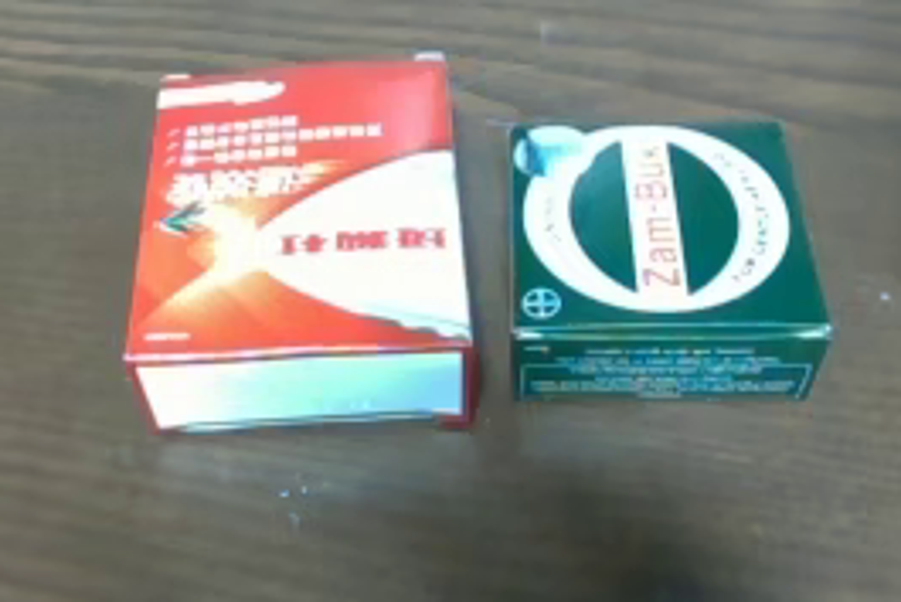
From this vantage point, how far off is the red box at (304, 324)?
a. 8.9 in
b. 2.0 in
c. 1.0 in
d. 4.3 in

a

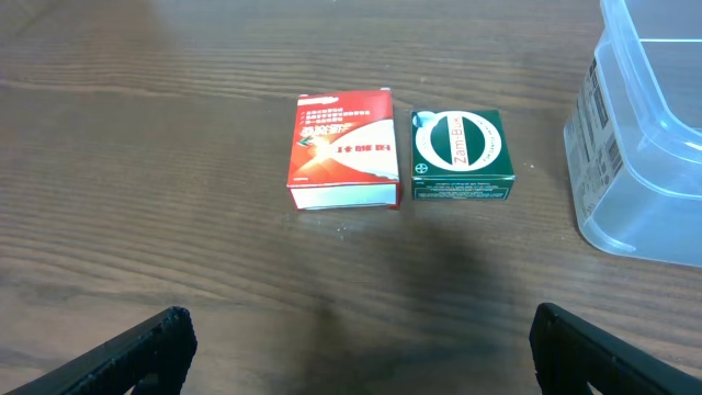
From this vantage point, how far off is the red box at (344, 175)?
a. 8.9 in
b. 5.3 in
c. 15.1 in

a

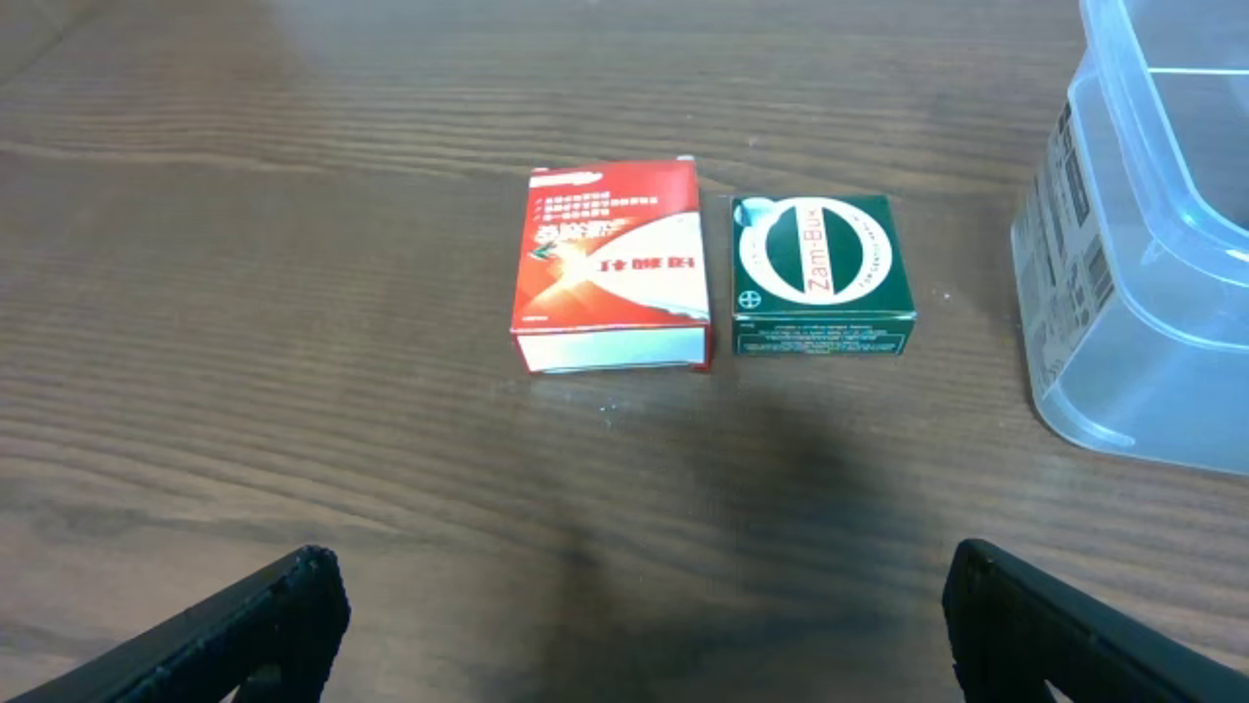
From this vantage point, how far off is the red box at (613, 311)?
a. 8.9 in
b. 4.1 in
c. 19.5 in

a

